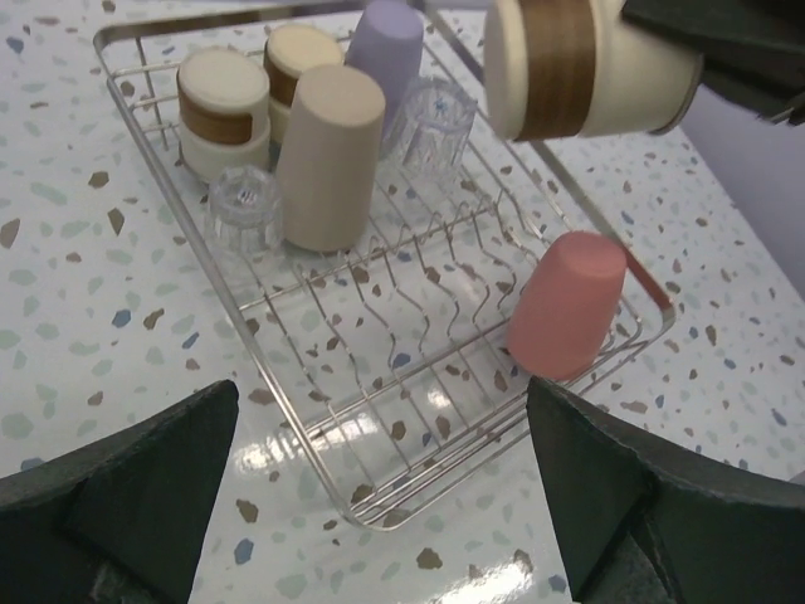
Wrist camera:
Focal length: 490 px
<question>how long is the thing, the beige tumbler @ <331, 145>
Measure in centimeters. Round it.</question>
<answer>Looks like 14 cm.</answer>
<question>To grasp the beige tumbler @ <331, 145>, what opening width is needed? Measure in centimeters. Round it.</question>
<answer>7 cm wide.</answer>
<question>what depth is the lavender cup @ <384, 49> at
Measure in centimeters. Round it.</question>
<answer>I'd say 42 cm.</answer>
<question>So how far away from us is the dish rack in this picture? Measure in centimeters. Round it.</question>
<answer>It's 43 cm away.</answer>
